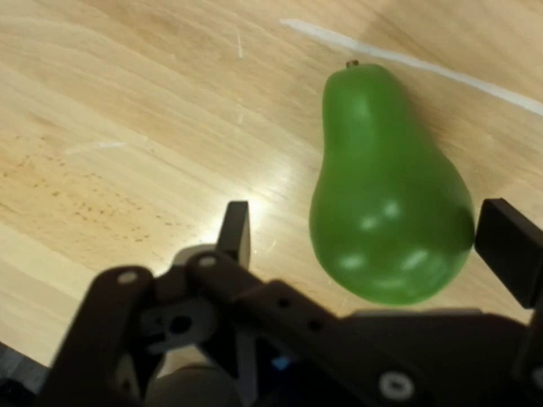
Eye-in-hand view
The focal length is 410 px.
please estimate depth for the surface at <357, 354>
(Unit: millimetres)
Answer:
72 mm.
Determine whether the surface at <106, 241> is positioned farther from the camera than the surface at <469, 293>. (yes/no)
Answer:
Yes.
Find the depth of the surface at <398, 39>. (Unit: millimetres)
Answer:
166 mm.
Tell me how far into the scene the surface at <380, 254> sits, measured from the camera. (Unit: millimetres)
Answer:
136 mm.
